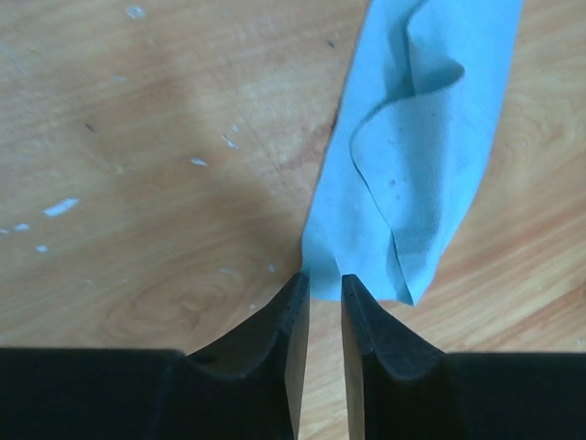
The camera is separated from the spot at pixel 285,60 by 121 mm.
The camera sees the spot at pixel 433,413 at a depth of 35 mm.
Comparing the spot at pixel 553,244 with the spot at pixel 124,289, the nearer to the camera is the spot at pixel 124,289.
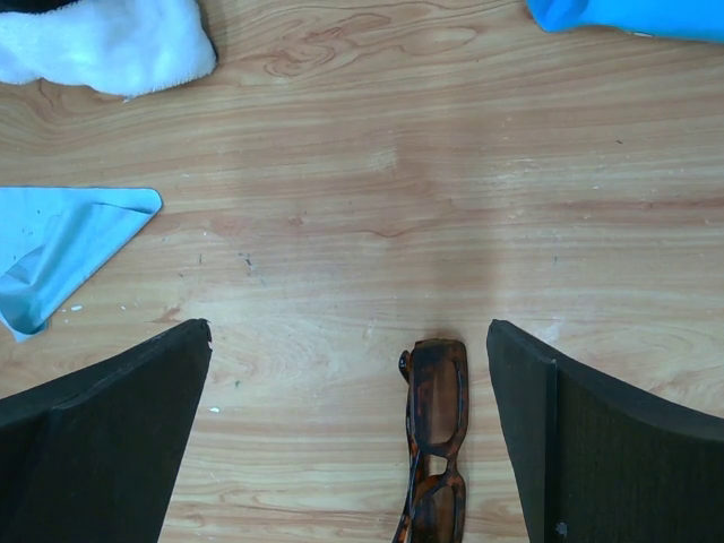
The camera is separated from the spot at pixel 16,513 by 69 mm.
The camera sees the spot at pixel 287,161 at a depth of 308 mm.
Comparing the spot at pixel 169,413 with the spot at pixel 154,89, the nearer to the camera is the spot at pixel 169,413.
